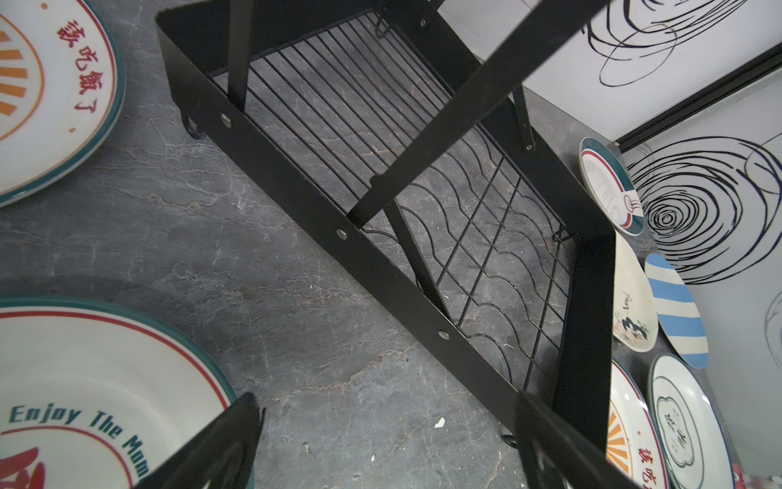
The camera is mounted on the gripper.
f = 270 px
fingertip-nearest of the black dish rack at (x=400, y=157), the orange-sunburst ceramic plate at (x=633, y=452): black dish rack
